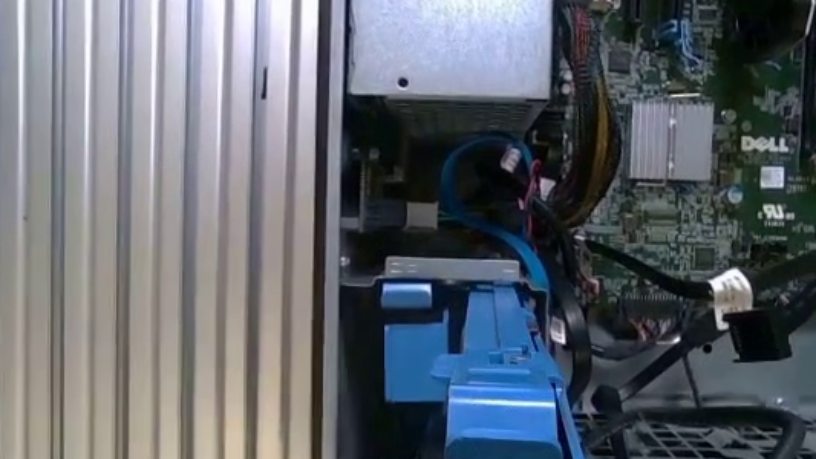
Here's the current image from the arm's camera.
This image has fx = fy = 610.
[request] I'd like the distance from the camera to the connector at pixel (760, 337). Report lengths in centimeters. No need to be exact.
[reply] Estimated at 16 centimeters.
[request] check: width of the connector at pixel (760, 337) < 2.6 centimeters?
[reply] Yes.
